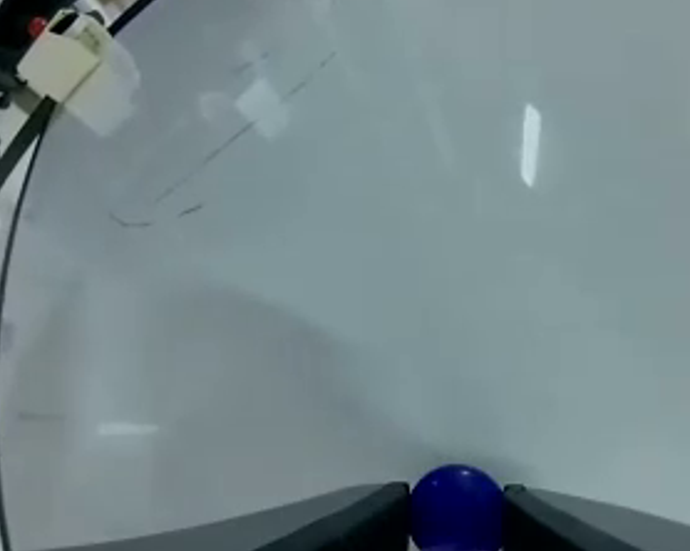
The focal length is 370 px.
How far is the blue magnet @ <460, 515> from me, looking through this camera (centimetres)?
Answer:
I'd say 9.0 centimeters.
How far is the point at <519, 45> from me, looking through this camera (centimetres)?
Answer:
I'd say 17.6 centimeters.
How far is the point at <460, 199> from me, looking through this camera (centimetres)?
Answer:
I'd say 15.5 centimeters.
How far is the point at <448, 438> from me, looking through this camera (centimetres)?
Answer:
I'd say 12.2 centimeters.
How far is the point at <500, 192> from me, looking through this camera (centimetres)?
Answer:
I'd say 14.8 centimeters.
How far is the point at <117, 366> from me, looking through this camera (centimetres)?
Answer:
I'd say 22.8 centimeters.
